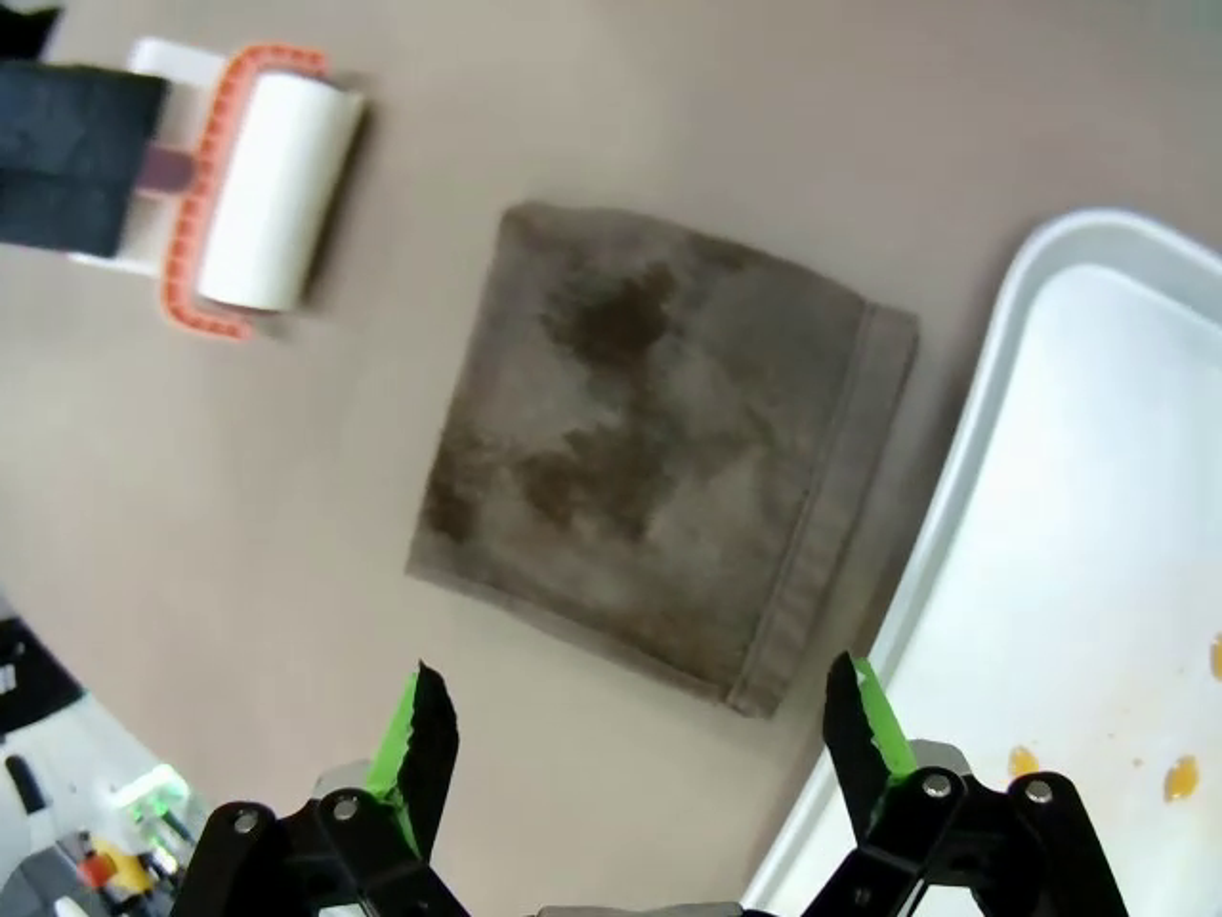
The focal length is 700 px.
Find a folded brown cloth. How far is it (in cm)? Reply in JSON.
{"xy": [650, 449], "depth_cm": 25.6}
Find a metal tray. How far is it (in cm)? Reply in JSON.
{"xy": [1070, 572], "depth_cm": 22.0}
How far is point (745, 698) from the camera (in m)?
0.247
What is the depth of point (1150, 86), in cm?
19.1
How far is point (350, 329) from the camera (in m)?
0.305
